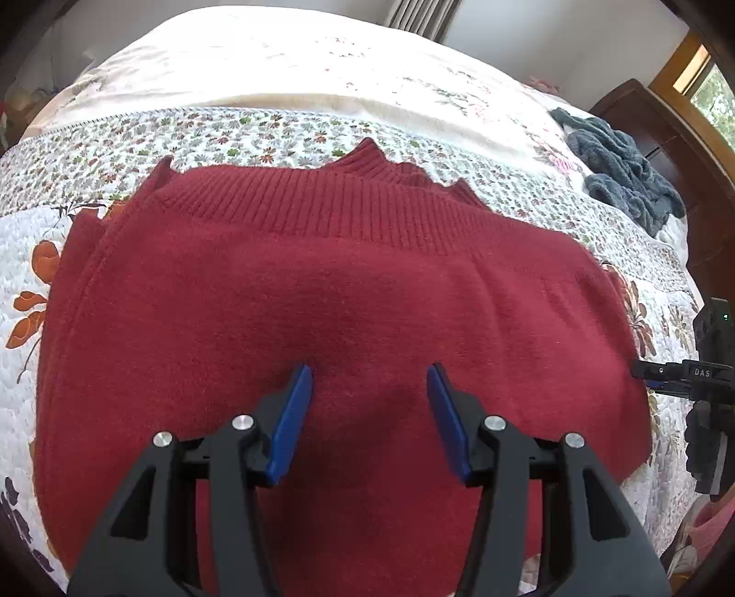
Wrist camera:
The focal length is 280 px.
<question>Which sits further from the lens, the floral quilt near (x=276, y=133) or the red sweater near (x=321, y=294)?</question>
<answer>floral quilt</answer>
<question>Checking: how far is the floral quilt near (x=276, y=133) from the red sweater near (x=321, y=294)? I need it in inches.</question>
<answer>7.9</answer>
<question>From the viewpoint of this shot, is the spot at (x=486, y=166) under 6 inches away?</question>
<answer>no</answer>
<question>Does the camera see the spot at (x=217, y=286) from a shorter distance than the spot at (x=152, y=142)?</question>
<answer>yes</answer>
<question>Quick one: depth of the spot at (x=390, y=335)? I need it in inches.</question>
<answer>6.0</answer>
